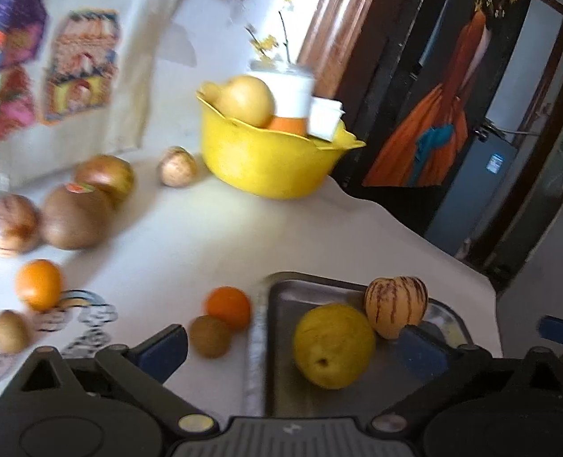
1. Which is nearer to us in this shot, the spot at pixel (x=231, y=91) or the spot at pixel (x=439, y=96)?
spot at pixel (x=231, y=91)
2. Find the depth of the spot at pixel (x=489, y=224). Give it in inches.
79.9
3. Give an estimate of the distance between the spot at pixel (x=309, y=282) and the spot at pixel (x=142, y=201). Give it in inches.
7.5
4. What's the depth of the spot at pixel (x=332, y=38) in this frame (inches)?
17.0
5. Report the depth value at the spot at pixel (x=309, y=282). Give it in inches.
11.2
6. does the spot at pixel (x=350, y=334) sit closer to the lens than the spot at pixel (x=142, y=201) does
Yes.
